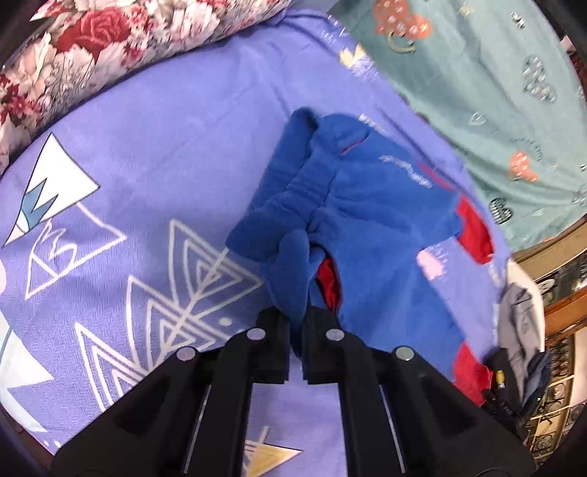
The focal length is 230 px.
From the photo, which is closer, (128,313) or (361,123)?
(128,313)

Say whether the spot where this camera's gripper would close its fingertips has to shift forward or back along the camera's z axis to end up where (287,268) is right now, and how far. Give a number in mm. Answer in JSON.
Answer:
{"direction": "back", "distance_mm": 19}

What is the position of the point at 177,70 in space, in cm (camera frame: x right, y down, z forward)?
(-14.7, -20.8, 20.4)

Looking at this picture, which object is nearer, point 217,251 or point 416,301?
point 217,251

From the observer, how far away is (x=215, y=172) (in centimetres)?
18.7

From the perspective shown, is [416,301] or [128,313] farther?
[416,301]

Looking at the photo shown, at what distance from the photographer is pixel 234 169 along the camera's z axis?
198 mm

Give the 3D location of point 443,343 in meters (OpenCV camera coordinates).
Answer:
(0.233, 0.172, 0.263)

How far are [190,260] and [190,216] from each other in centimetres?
3.5

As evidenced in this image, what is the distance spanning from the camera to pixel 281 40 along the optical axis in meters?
0.323

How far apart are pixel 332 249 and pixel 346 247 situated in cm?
1.5

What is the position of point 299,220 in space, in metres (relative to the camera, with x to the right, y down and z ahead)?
(0.005, -0.010, 0.177)

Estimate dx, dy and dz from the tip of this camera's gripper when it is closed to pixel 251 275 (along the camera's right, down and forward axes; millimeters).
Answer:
(-33, -2, 43)

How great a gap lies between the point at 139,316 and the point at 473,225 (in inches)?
25.11

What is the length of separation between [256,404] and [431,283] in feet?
0.988

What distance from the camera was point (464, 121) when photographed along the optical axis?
17.15 inches

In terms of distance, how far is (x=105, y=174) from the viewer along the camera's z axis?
131 mm

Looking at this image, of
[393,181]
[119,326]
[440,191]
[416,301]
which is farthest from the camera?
[440,191]

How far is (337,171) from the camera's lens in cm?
22.4

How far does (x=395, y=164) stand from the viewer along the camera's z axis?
293 mm

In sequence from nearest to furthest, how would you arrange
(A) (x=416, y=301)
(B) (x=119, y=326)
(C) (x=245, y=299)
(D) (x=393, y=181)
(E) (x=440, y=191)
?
(B) (x=119, y=326) < (C) (x=245, y=299) < (A) (x=416, y=301) < (D) (x=393, y=181) < (E) (x=440, y=191)

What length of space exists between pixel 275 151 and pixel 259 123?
0.170 feet

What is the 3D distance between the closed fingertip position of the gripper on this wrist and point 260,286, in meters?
0.051

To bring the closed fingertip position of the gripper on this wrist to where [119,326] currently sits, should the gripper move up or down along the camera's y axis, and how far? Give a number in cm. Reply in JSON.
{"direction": "down", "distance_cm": 2.3}

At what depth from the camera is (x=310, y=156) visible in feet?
0.712

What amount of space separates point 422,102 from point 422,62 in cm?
12.2

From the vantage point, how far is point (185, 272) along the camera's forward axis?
0.145 meters
